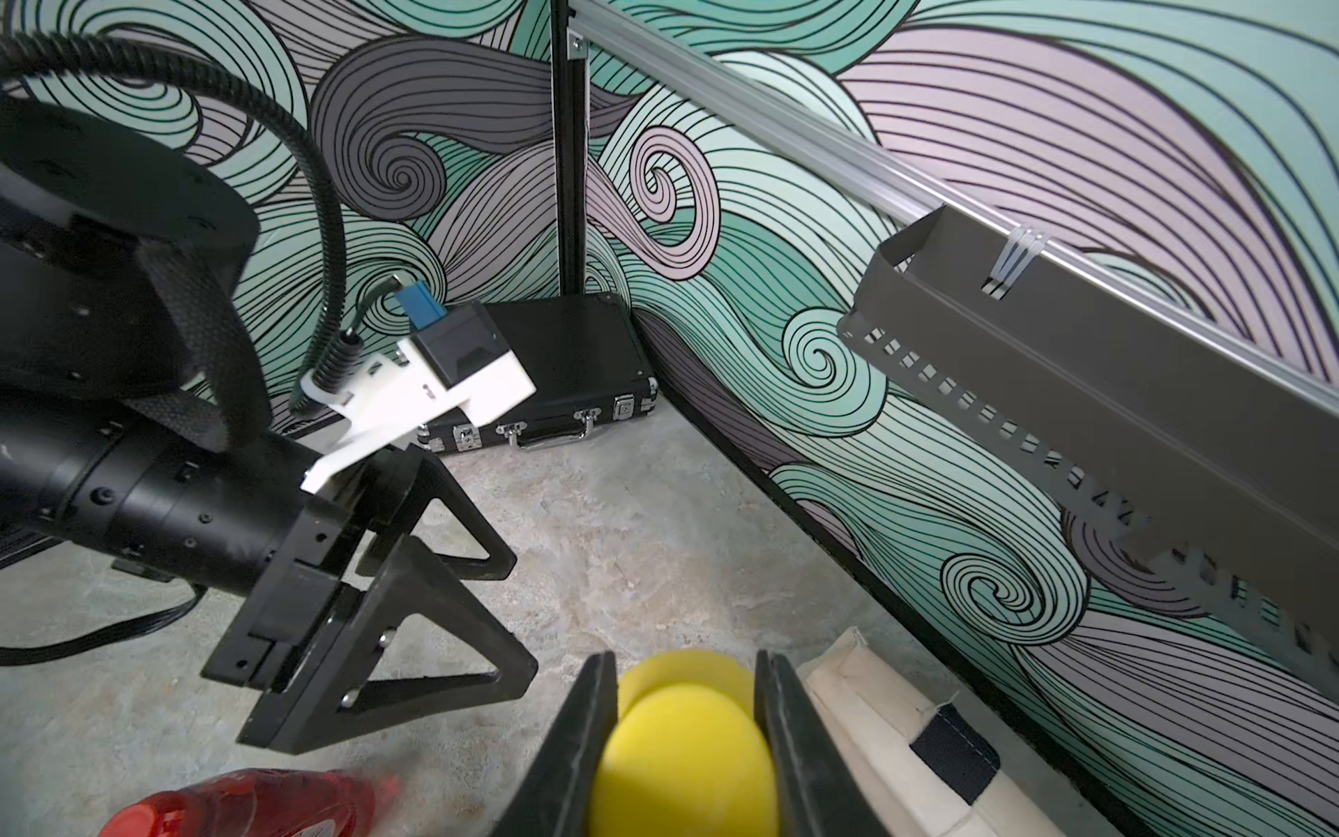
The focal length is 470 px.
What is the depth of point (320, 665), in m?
0.16
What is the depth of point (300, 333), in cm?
58.6
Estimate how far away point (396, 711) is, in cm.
17.5
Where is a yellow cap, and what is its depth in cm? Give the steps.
Pixel: (684, 761)
Opposite edges: (602, 758), (771, 758)
Apparent size = 771 - 602 = 169 px
Physical size ≈ 2.6 cm
Depth = focal length * physical size / apparent size = 470 * 2.6 / 169 = 7.2 cm
